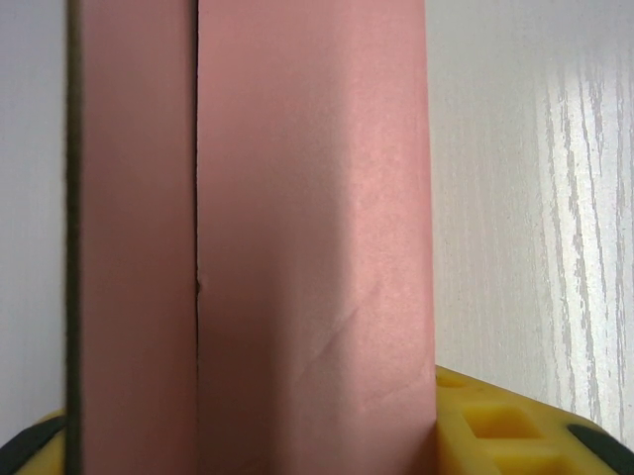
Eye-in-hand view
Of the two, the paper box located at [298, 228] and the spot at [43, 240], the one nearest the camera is the paper box located at [298, 228].
